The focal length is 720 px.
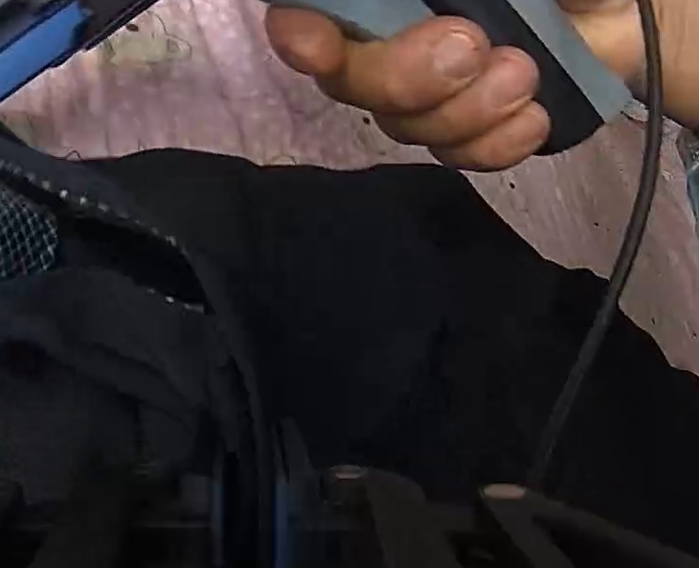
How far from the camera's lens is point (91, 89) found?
10.49 inches

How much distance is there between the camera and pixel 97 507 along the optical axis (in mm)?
85

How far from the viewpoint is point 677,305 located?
0.804 m

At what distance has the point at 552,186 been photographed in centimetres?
61.9

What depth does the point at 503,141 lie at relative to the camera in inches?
7.72

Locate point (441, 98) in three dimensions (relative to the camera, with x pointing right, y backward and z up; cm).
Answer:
(2.5, -18.2, 4.8)

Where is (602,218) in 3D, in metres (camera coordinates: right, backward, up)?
(0.257, -0.694, 0.064)

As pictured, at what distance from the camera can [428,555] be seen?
78 millimetres

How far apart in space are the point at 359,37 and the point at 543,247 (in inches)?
15.82

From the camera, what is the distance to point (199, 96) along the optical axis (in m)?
0.312

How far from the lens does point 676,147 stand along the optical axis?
1111mm

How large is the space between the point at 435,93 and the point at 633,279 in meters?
0.589

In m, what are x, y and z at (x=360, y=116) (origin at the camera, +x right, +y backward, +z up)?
(0.008, -0.411, 0.097)

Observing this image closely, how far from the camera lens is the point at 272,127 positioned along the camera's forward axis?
34.1 centimetres
